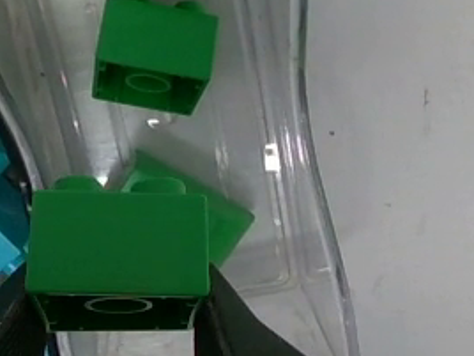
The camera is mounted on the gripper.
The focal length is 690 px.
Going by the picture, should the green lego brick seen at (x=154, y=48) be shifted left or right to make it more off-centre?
Left.
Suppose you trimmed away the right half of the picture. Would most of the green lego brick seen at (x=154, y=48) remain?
Yes.
